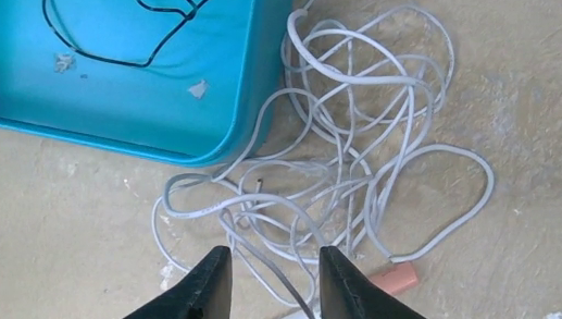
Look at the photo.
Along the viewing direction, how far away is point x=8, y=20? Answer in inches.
I'd say 9.7 inches.
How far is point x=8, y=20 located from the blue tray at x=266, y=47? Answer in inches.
Close to 5.8 inches.
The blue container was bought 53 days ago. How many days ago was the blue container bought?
53 days ago
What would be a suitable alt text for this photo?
A tangled pale cable lies on a rough floor beside a blue plastic container, with two dark gripper fingers in front.
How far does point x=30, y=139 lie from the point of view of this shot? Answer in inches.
It's roughly 9.9 inches from the lens.
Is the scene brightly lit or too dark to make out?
Brightly lit
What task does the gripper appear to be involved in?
Picking up or sorting cables
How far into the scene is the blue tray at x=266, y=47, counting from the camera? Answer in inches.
The depth is 7.6 inches.
